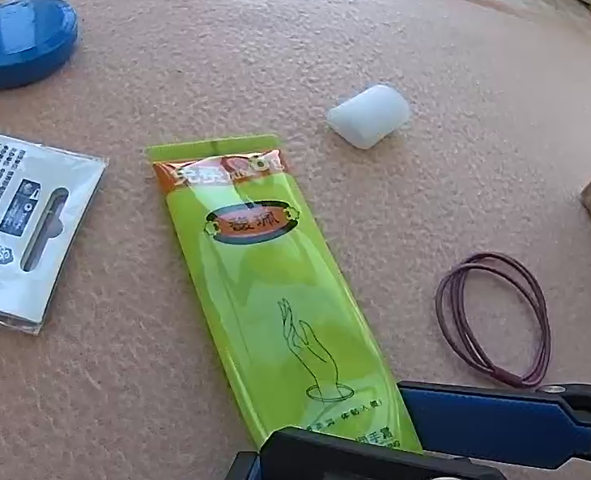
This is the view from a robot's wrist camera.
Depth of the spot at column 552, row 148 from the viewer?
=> The camera is 9.6 in from the spot at column 552, row 148.
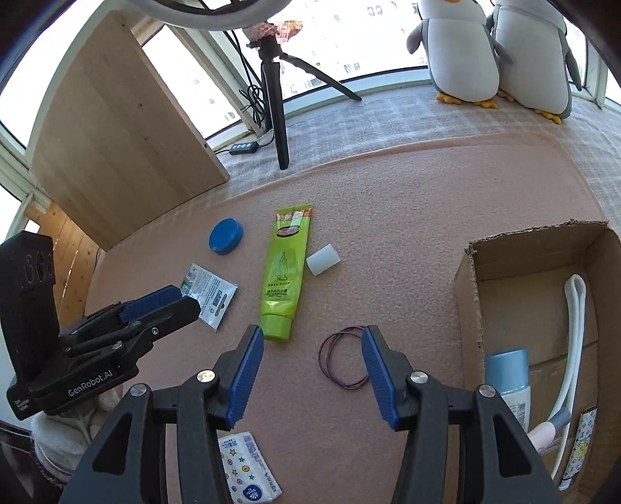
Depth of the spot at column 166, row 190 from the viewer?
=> The camera is 15.0 in from the spot at column 166, row 190.
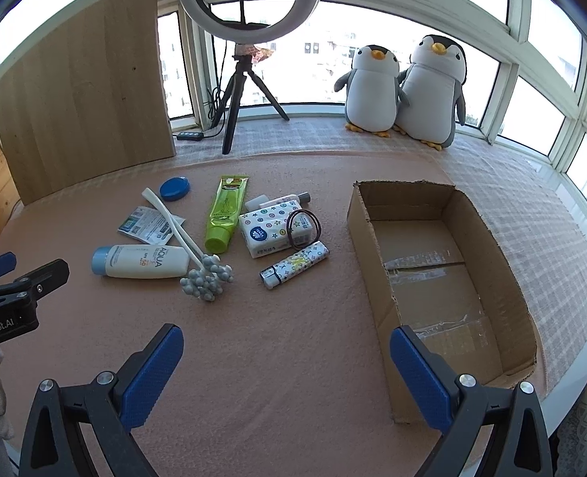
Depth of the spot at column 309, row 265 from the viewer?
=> The camera is 10.7 in from the spot at column 309, row 265.
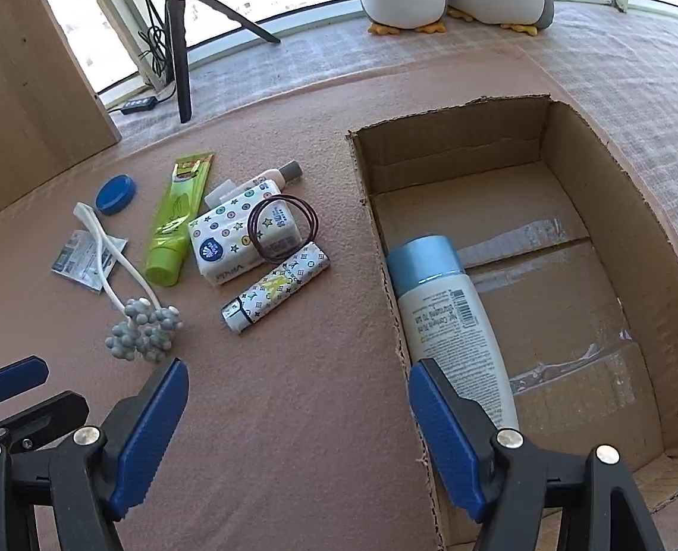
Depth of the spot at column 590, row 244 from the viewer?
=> The camera is 8.7 in from the spot at column 590, row 244.
